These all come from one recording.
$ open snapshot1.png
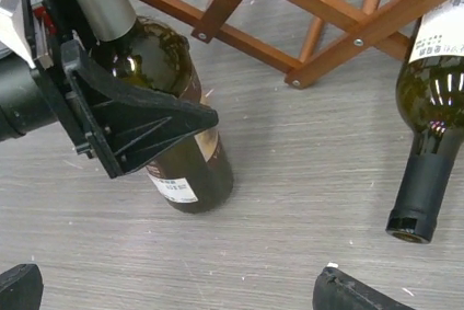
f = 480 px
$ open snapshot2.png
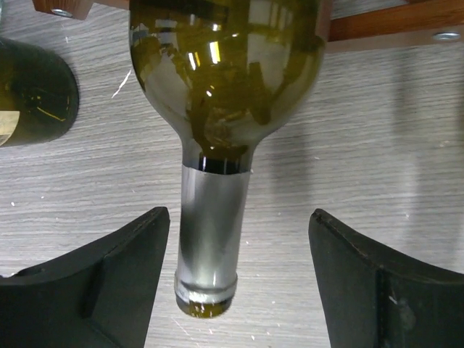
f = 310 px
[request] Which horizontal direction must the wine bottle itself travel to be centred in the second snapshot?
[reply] Right.
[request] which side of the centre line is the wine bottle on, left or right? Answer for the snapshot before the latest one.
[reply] Right.
